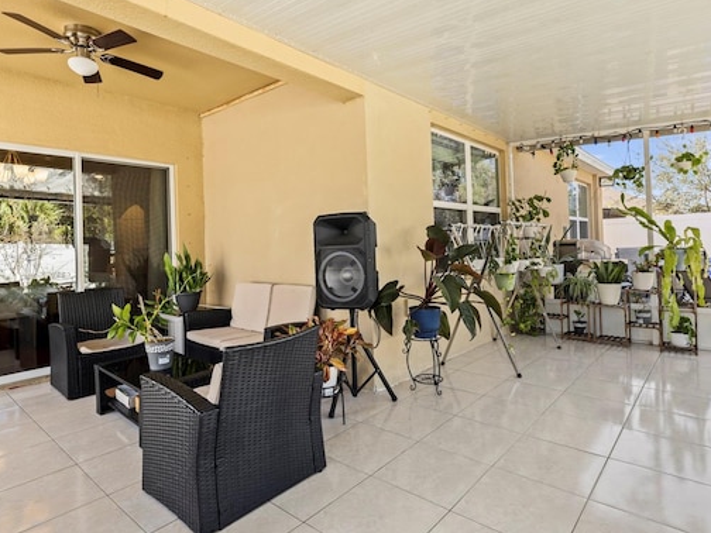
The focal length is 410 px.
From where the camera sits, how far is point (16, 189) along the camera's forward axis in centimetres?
378

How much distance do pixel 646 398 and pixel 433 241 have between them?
6.45ft

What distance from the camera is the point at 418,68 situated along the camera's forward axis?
3.16 metres

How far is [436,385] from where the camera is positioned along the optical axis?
3414 mm

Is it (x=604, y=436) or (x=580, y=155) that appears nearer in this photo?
(x=604, y=436)

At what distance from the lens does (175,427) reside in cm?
179

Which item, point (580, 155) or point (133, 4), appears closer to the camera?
point (133, 4)

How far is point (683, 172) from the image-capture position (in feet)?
13.5

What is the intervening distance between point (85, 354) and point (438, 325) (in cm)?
287

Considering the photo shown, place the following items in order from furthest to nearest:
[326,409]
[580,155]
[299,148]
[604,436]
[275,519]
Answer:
[580,155], [299,148], [326,409], [604,436], [275,519]

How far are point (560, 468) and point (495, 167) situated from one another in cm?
414

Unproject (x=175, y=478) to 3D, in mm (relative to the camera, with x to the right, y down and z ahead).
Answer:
(-791, 931, 1815)

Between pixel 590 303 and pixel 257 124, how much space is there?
14.1 feet

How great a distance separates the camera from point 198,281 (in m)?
4.26

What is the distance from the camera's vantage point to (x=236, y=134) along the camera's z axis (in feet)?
14.6

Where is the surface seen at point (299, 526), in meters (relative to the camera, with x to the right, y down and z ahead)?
(-0.24, 1.11, 1.78)

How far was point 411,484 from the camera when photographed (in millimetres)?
2079

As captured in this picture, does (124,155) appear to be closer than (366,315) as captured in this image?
No

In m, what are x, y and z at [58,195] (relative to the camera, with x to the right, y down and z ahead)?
(-2.93, -0.70, 4.00)

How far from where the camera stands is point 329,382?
9.24ft

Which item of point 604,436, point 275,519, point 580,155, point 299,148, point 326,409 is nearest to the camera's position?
point 275,519

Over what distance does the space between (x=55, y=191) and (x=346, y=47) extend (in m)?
3.22

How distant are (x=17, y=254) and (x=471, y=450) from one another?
422 cm
